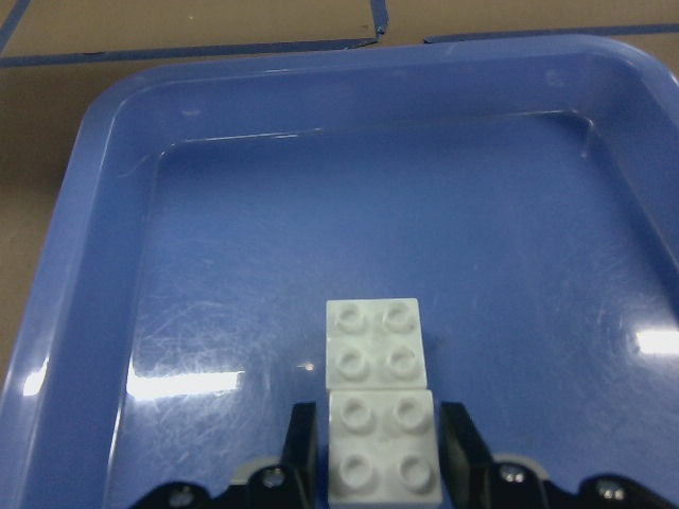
From the camera, how far is the tray floor seen at (212, 265)? Report lengths in centimeters. Return JSON. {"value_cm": 20.6}
Tell me how far into the scene the spot at pixel (367, 117) sits, measured from the camera. Report lengths in centimeters. Return JSON. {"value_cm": 24.9}
How far away does the spot at pixel (166, 130) sit from the point where this was shot? Report lengths in centimeters. Return JSON. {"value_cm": 24.0}
